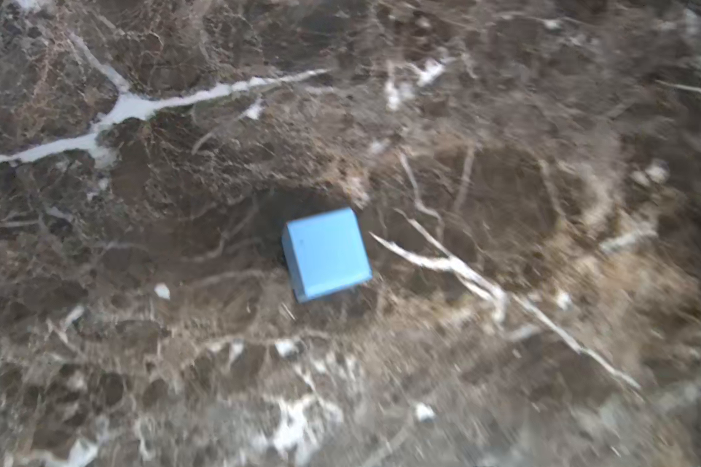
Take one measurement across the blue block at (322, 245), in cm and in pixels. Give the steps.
Actual size ≈ 3.2 cm
Opposite edges: (314, 216), (335, 291)
Size in pixels = √((335 − 314)² + (291 − 216)²) = 78 px
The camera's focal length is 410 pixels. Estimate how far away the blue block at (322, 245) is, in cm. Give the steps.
Depth = focal length × actual size / size in pixels = 410 × 3.2 / 78 = 16.8 cm
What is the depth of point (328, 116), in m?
0.22
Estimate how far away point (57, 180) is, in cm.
18.8
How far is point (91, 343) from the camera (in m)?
0.18
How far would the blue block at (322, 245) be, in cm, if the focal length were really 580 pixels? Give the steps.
Depth = focal length × actual size / size in pixels = 580 × 3.2 / 78 = 23.8 cm
